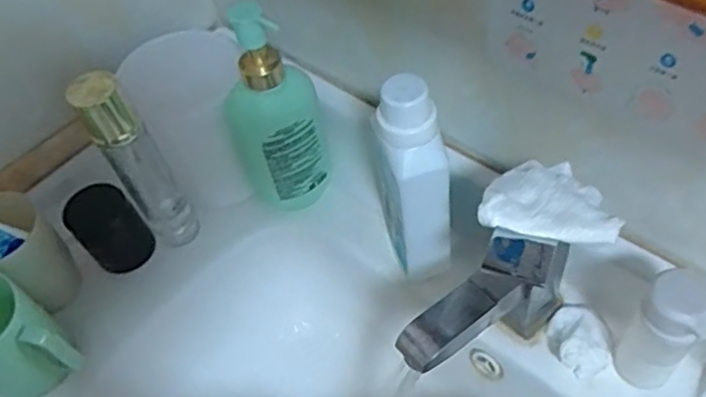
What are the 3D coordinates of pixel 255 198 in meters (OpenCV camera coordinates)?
(-0.102, 0.000, 0.672)

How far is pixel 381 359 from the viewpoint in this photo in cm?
64.5

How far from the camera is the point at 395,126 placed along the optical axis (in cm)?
44.8

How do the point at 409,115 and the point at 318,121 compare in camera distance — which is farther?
the point at 318,121

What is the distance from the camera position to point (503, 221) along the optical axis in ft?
1.304

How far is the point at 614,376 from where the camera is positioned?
0.506 meters

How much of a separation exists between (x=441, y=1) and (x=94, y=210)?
0.372 meters

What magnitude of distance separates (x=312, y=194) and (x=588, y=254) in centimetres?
27.8

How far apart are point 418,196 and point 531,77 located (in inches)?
4.91

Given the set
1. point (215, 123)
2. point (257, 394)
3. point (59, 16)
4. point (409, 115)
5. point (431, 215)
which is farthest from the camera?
point (59, 16)

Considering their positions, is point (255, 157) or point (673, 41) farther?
point (255, 157)

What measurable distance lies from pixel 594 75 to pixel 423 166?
0.135 meters

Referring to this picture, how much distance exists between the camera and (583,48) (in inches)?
16.46

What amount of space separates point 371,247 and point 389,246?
0.067ft

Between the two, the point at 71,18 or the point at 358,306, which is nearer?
the point at 358,306

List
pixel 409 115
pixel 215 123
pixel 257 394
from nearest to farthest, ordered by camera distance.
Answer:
pixel 409 115
pixel 215 123
pixel 257 394

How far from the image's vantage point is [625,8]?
0.376 meters

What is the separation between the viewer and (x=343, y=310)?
654 millimetres

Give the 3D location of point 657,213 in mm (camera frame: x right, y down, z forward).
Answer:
(234, 12, 465)

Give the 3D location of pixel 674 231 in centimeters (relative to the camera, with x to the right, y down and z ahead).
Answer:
(24.9, 2.6, 46.7)

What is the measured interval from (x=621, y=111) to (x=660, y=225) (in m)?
0.105

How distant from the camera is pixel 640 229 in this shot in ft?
1.583

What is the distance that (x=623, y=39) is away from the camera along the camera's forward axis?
39.2 centimetres
